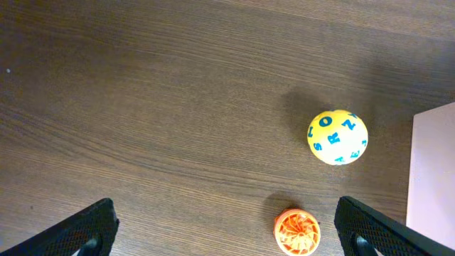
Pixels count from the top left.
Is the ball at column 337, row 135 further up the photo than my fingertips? Yes
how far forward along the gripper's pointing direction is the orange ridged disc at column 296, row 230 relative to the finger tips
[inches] Approx. 5 in
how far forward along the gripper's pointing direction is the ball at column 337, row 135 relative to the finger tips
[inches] Approx. 6 in
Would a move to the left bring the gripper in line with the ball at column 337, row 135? No
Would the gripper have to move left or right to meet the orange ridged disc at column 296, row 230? Right
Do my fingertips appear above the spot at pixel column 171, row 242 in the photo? Yes
